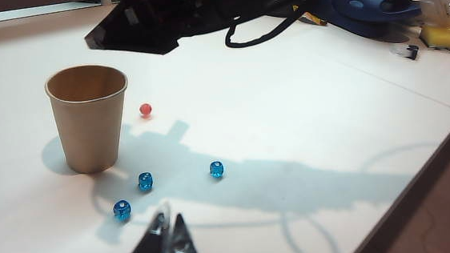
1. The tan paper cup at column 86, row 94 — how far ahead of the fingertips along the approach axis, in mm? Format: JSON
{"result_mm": 270}
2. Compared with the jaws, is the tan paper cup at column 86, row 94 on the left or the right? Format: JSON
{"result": "left"}
